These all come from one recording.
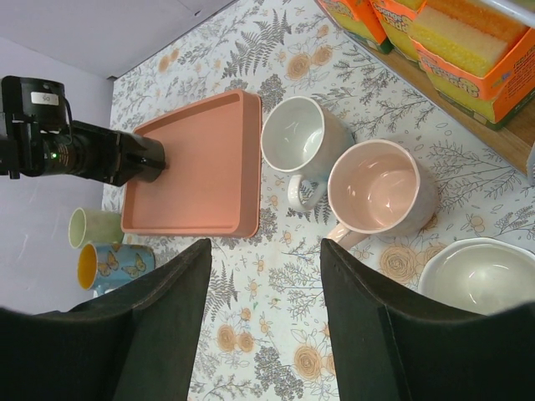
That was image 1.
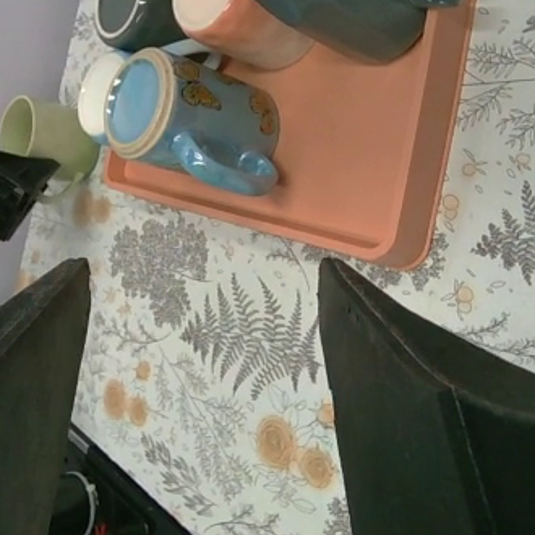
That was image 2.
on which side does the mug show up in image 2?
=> Left.
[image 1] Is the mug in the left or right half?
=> Right.
